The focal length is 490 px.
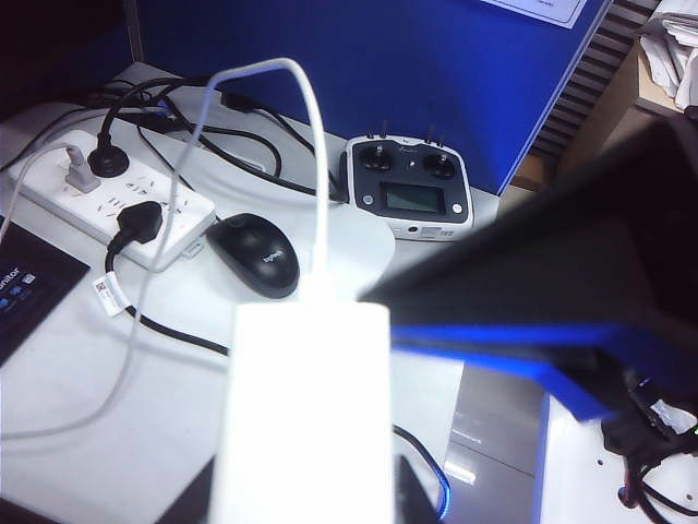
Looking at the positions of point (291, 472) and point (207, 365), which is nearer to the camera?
point (291, 472)

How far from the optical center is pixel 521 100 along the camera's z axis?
0.631 metres

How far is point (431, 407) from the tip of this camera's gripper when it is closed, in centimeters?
43.5

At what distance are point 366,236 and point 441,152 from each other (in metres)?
0.205

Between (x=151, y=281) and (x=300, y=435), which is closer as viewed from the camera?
(x=300, y=435)

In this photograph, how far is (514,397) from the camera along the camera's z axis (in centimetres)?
147.1

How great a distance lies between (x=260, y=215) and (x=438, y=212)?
230mm

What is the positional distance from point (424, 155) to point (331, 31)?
0.203 meters

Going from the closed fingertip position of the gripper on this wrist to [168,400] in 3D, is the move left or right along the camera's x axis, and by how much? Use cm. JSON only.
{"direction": "left", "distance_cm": 14.5}

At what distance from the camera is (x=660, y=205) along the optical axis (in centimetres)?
12.4

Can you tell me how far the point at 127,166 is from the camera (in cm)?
51.0

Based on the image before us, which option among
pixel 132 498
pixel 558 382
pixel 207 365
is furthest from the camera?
pixel 207 365

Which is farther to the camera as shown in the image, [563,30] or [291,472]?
[563,30]

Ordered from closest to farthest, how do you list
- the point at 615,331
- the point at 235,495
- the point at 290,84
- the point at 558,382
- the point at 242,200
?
1. the point at 235,495
2. the point at 615,331
3. the point at 558,382
4. the point at 242,200
5. the point at 290,84

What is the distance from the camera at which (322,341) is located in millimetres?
90

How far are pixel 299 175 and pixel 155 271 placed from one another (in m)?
0.273

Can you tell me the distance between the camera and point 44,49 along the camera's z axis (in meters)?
0.416

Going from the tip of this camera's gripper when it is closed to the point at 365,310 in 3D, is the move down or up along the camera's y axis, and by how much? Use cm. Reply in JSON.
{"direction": "up", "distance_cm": 2.9}

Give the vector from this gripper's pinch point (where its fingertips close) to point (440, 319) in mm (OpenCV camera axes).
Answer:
(29, -24, 27)

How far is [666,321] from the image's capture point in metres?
0.111

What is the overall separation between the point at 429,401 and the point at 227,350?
0.213 m

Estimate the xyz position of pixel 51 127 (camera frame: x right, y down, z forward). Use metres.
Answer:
(-0.351, -0.156, 0.570)

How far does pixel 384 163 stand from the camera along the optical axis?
65.5cm

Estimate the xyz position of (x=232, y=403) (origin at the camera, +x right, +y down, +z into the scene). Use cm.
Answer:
(-2.1, 2.4, 8.5)

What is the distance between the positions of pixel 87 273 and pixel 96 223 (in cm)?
4.9

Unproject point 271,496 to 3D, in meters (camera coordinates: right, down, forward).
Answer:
(-0.014, 0.037, 0.079)

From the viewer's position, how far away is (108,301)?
1.401ft
